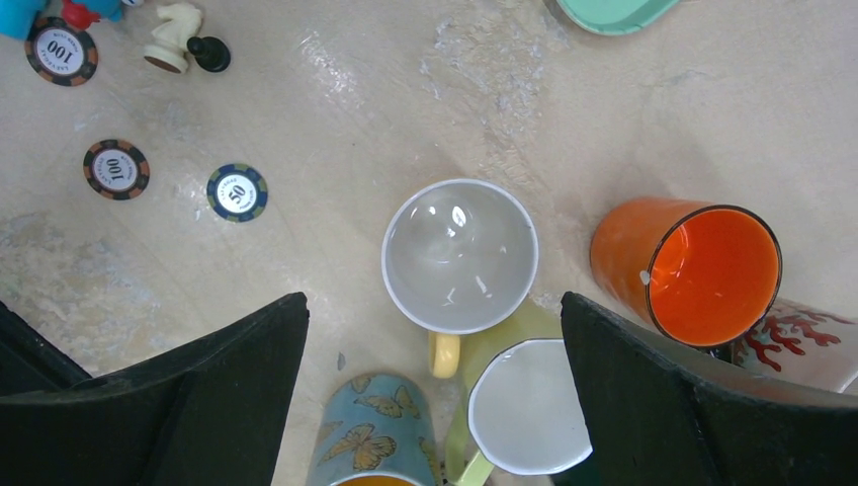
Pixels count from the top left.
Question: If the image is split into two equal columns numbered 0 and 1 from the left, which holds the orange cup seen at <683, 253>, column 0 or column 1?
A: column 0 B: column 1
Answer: B: column 1

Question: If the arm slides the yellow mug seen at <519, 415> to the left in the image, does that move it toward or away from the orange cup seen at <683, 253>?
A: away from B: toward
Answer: A: away from

